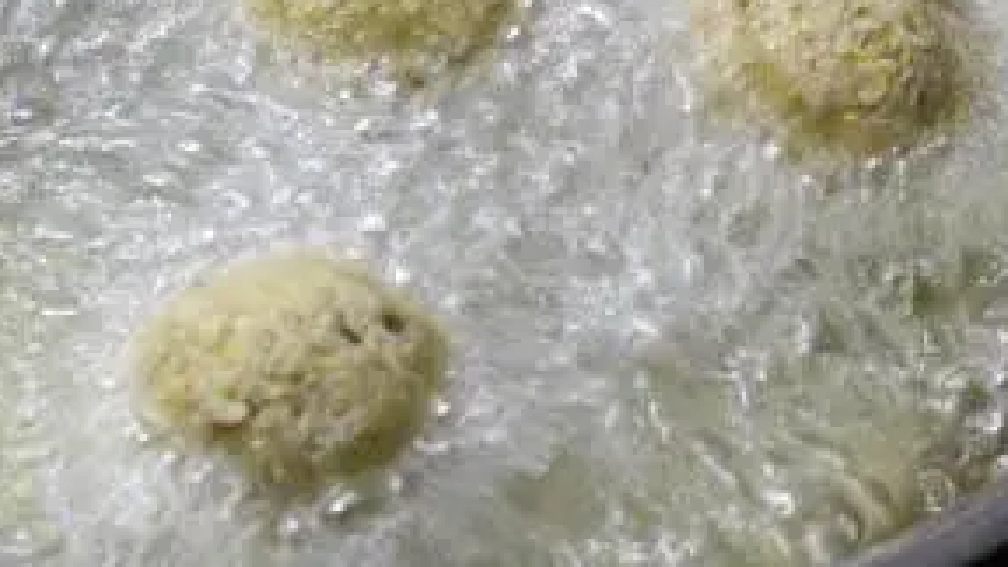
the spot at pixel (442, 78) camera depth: 51 cm
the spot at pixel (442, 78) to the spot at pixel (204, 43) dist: 4 cm
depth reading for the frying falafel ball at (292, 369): 46 cm
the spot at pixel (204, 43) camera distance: 51 cm
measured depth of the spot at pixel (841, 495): 48 cm
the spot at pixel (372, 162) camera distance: 50 cm
